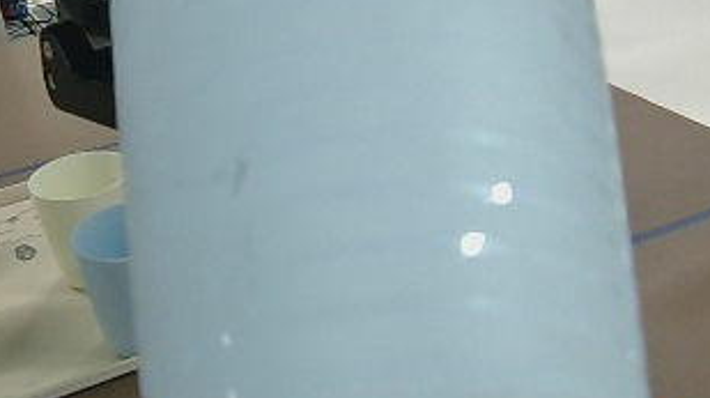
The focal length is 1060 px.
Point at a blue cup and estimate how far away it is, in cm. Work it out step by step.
Pixel: (102, 247)
Endpoints: (97, 213), (107, 340)
Size in the image = √((107 − 97)² + (340 − 213)²) = 127 px
True size ≈ 8.4 cm
Depth = focal length × true size ÷ size in the image = 1060 × 8.4 ÷ 127 = 70.1 cm
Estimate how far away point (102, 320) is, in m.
0.700
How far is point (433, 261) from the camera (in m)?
0.130
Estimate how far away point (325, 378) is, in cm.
12.7
